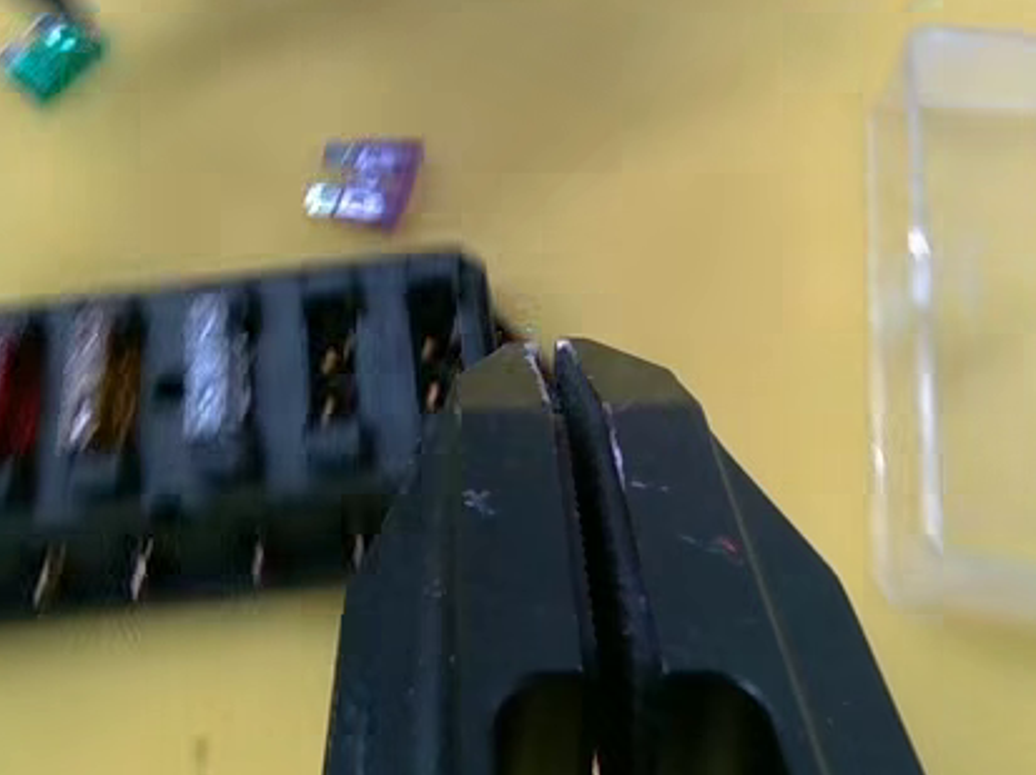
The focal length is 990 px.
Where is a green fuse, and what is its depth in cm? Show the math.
Pixel: (56, 48)
Endpoints: (29, 30), (75, 80)
Size in the image = √((75 - 29)² + (80 - 30)²) = 68 px
Real size ≈ 1.3 cm
Distance from the camera = focal length × real size / size in the image = 990 × 1.3 / 68 = 18.9 cm
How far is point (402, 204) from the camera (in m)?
0.168
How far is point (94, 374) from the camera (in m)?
0.131
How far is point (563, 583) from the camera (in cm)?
6.2
